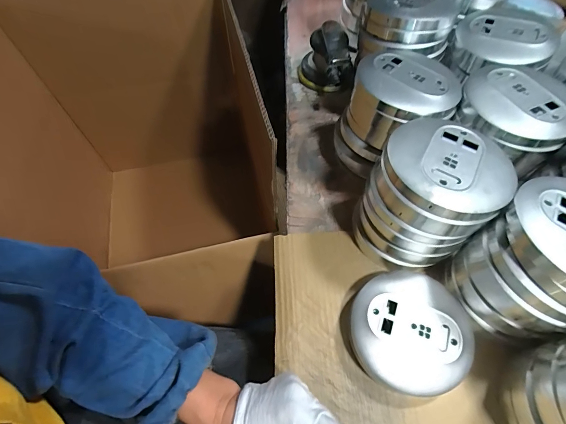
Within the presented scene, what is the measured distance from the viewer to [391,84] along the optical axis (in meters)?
0.405

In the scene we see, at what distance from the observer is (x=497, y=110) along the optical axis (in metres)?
0.387

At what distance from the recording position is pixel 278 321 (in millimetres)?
408

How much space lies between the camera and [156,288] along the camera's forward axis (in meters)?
0.552

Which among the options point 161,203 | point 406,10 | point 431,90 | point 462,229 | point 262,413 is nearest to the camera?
point 262,413

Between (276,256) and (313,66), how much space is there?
0.394 metres

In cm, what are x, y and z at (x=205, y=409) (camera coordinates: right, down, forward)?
(-7.1, 18.0, 28.7)

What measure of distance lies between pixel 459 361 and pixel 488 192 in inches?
7.25

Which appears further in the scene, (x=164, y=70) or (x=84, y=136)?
(x=84, y=136)

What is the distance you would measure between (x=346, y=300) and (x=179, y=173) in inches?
30.85

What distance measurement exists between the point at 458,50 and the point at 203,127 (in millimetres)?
666

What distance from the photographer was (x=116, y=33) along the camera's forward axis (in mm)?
602

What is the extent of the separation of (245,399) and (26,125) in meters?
0.878

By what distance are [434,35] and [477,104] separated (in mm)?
148

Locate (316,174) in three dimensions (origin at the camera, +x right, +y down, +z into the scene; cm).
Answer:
(5.5, -6.2, 51.9)

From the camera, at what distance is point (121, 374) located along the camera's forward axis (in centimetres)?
28.5

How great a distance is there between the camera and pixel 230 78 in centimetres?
80.4

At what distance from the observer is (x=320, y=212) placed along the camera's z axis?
0.484 meters

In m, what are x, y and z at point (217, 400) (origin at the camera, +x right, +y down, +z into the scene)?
(-0.061, 0.176, 0.294)

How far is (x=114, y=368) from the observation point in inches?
11.14

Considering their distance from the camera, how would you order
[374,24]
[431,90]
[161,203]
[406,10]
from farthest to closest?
[161,203] → [374,24] → [406,10] → [431,90]

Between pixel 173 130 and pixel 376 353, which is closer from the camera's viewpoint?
pixel 376 353

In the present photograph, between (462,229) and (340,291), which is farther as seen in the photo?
(340,291)
